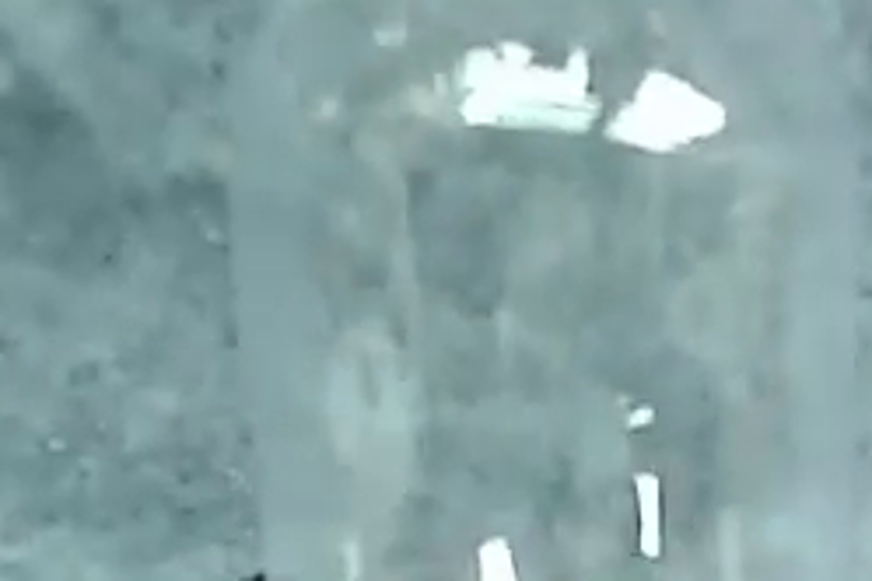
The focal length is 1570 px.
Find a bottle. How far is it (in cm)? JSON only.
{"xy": [551, 222], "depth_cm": 11.8}
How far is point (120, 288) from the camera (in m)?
0.128
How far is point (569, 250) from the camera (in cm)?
11.9
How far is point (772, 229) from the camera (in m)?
0.121
